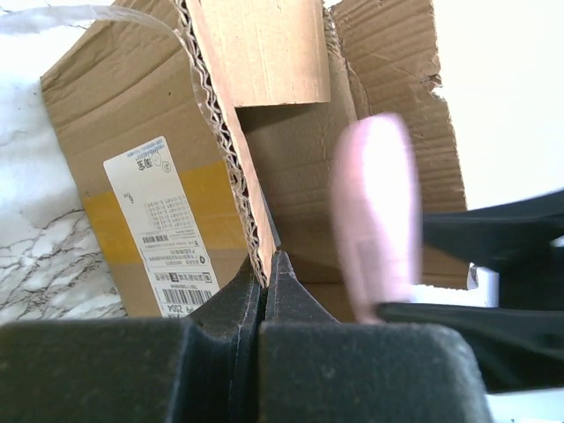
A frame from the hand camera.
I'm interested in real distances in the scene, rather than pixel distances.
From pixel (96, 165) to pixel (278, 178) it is 16cm.
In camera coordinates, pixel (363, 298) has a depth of 19cm.
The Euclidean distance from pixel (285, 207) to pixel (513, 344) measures 22cm.
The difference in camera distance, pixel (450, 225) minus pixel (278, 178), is -13cm.
